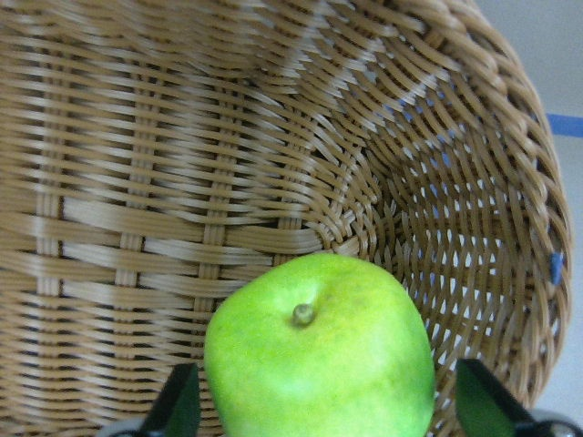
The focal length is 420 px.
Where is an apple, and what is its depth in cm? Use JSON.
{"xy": [319, 350], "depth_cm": 13.8}
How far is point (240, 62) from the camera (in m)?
0.17
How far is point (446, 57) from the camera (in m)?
0.14
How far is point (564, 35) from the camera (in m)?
0.21
